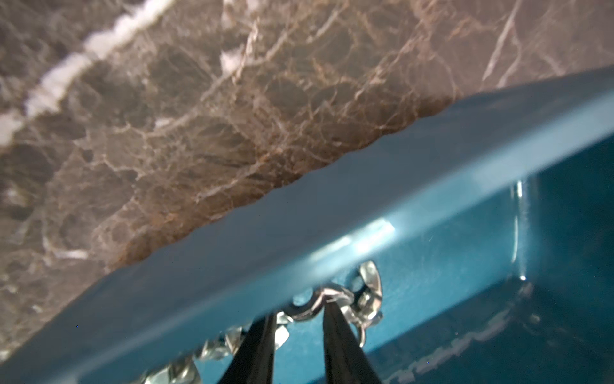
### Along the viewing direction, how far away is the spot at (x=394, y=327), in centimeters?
About 12.4 cm.

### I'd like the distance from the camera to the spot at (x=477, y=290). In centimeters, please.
Looks like 12.7 cm.

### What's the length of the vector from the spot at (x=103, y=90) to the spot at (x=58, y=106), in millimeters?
~15 mm

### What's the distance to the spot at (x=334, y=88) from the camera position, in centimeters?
I'd estimate 8.2 cm.

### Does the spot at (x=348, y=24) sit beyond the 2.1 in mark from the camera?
yes

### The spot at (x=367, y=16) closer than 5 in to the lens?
yes

